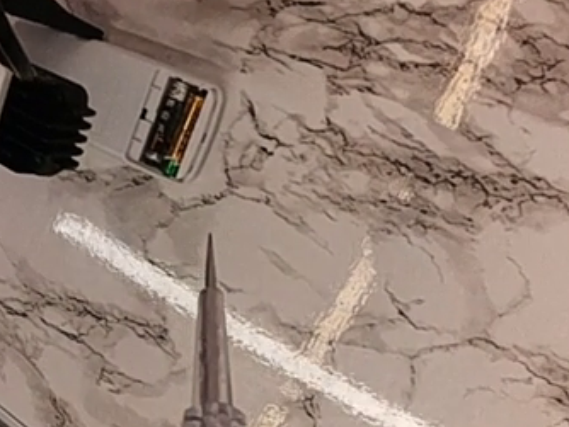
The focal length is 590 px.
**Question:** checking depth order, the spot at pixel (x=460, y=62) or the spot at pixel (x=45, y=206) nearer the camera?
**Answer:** The spot at pixel (x=460, y=62)

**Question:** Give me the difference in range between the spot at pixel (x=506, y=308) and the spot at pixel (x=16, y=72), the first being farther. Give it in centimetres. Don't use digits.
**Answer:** Nine centimetres

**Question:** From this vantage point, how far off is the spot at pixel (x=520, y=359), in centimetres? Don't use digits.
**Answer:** Twenty-six centimetres

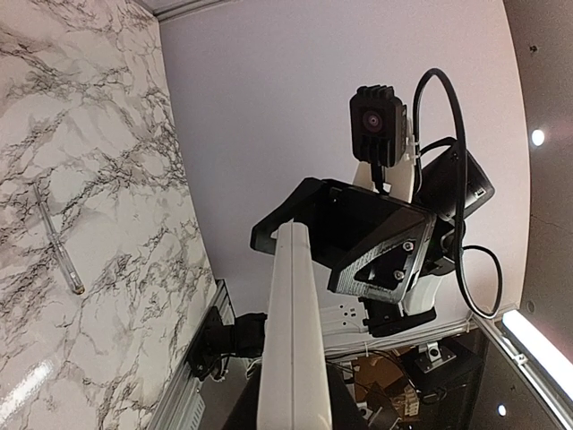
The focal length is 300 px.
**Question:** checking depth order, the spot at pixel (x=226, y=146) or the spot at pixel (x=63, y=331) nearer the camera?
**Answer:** The spot at pixel (x=63, y=331)

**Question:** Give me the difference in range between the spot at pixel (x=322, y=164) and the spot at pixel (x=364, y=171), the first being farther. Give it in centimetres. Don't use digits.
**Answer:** Forty-seven centimetres

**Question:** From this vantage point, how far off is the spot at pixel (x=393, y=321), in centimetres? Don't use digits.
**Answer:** Fifty centimetres

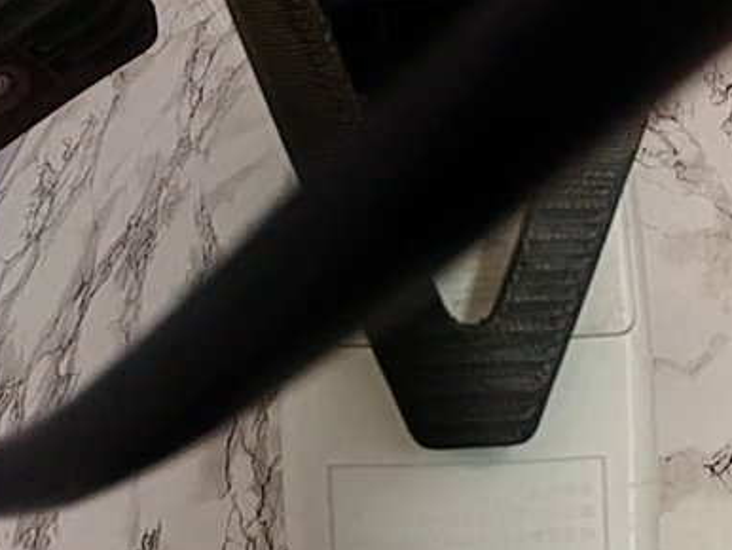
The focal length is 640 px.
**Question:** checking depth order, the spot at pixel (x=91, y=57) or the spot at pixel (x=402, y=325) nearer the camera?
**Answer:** The spot at pixel (x=402, y=325)

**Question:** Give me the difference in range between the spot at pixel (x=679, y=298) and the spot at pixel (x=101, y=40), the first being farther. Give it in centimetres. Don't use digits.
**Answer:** Fourteen centimetres

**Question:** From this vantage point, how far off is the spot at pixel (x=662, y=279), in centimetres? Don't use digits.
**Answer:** Twenty-six centimetres

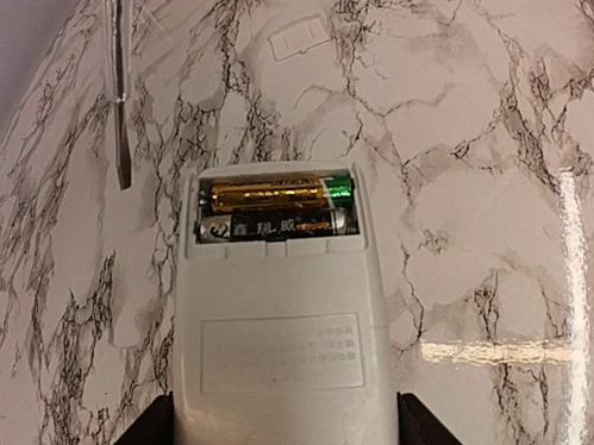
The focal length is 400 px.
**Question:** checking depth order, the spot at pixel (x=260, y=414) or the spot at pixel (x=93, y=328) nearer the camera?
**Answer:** The spot at pixel (x=260, y=414)

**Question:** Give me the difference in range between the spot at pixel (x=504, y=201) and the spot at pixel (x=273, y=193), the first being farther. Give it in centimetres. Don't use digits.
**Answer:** Nine centimetres

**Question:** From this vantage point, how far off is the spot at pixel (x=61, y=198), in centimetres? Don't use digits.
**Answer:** Thirty-five centimetres

